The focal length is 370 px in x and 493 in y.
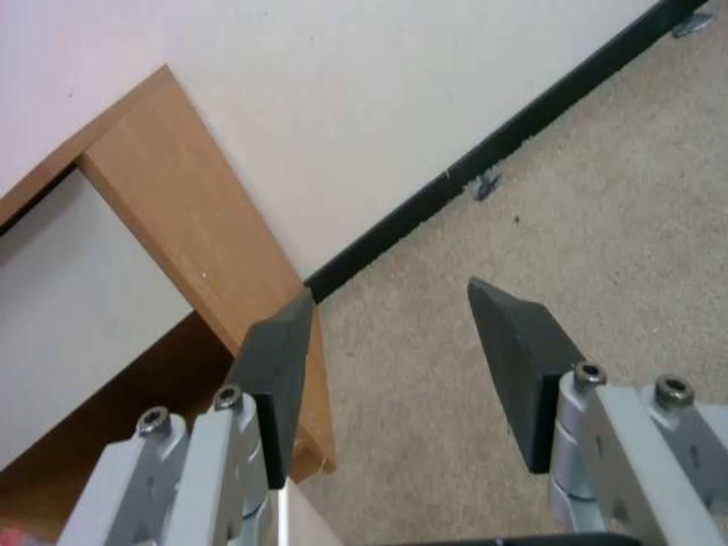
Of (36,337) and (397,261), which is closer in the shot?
(36,337)

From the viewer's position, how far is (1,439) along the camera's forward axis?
431 millimetres

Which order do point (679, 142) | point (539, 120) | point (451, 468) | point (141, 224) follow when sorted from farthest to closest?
1. point (539, 120)
2. point (679, 142)
3. point (451, 468)
4. point (141, 224)

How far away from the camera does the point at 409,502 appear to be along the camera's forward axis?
47.9 centimetres

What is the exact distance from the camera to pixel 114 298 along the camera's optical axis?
15.52 inches

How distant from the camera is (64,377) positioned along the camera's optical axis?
0.419 meters

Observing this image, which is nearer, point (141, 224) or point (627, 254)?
point (141, 224)

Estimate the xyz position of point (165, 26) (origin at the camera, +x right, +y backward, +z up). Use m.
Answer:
(-0.315, -0.575, 0.293)

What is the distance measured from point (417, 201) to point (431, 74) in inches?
7.86

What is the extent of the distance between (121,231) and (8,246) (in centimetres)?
9.7

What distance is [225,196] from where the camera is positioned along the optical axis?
59.2cm

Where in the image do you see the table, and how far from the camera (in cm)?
(189, 228), 44.9 cm

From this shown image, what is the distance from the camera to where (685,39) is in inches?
28.94

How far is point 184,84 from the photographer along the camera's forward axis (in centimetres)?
61.4

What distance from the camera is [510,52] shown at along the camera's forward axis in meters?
0.735

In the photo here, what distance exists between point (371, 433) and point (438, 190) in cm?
43.5

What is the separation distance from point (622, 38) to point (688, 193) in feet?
1.257

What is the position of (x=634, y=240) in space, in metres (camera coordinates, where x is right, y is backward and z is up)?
(0.396, -0.540, 0.038)
